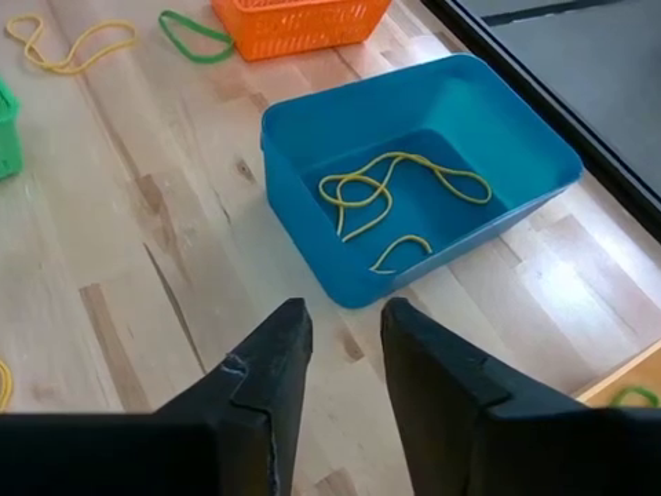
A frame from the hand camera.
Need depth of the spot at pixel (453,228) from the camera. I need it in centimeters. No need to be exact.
Approximately 33 cm.
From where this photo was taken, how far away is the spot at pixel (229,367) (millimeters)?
That's 70 mm.
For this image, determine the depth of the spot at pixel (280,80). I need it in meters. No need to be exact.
It's 0.37 m away.
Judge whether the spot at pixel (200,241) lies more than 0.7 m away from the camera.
No.
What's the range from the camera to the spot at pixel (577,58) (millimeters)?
Roughly 2091 mm.
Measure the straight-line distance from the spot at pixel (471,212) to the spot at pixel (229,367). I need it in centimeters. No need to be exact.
approx 30 cm
